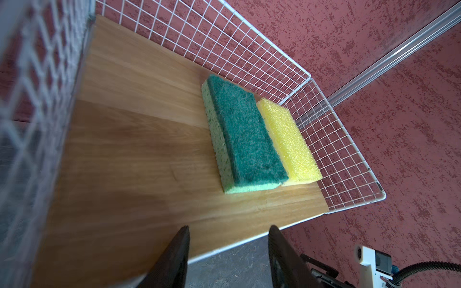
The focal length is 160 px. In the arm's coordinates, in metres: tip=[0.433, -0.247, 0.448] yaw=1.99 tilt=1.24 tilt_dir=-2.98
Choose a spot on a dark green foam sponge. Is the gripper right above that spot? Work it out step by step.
Dark green foam sponge: at (252, 170)
Spot straight below the gripper: (207, 243)
Offset right in the picture ≈ 0.026 m
Offset up in the picture ≈ 0.050 m
Picture right, in the arm's axes = (cos(yaw), sin(yaw)) = (cos(1.99), sin(1.99)) = (-0.407, 0.913)
Picture up, in the arm's axes = (-sin(yaw), cos(yaw)) = (-0.913, -0.407)
Move = offset right * picture right + offset up * picture up = 0.026 * (-0.407, 0.913) + 0.050 * (-0.913, -0.407) = (-0.056, 0.003) m
Goal = tip + move = (0.433, -0.247) + (-0.056, 0.003) = (0.377, -0.244) m
Distance to move = sqrt((-0.056)^2 + 0.003^2) = 0.056 m
Lined up (within 0.02 m)? 0.056 >= 0.02, so no
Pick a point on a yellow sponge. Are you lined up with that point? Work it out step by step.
Yellow sponge: at (293, 151)
Spot straight below the gripper: (207, 243)
Offset right in the picture ≈ 0.100 m
Offset up in the picture ≈ 0.099 m
Picture right, in the arm's axes = (cos(yaw), sin(yaw)) = (cos(1.99), sin(1.99)) = (-0.407, 0.913)
Picture up, in the arm's axes = (-sin(yaw), cos(yaw)) = (-0.913, -0.407)
Move = offset right * picture right + offset up * picture up = 0.100 * (-0.407, 0.913) + 0.099 * (-0.913, -0.407) = (-0.131, 0.051) m
Goal = tip + move = (0.433, -0.247) + (-0.131, 0.051) = (0.302, -0.196) m
Distance to move = sqrt((-0.131)^2 + 0.051^2) = 0.141 m
Lined up (within 0.02 m)? 0.141 >= 0.02, so no
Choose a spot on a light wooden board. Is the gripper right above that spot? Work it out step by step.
Light wooden board: at (138, 185)
Spot straight below the gripper: (207, 243)
Offset right in the picture ≈ -0.052 m
Offset up in the picture ≈ 0.024 m
Picture right, in the arm's axes = (cos(yaw), sin(yaw)) = (cos(1.99), sin(1.99)) = (-0.407, 0.913)
Picture up, in the arm's axes = (-sin(yaw), cos(yaw)) = (-0.913, -0.407)
Move = offset right * picture right + offset up * picture up = -0.052 * (-0.407, 0.913) + 0.024 * (-0.913, -0.407) = (-0.001, -0.057) m
Goal = tip + move = (0.433, -0.247) + (-0.001, -0.057) = (0.432, -0.304) m
Distance to move = sqrt((-0.001)^2 + (-0.057)^2) = 0.057 m
Lined up (within 0.02 m)? 0.057 >= 0.02, so no
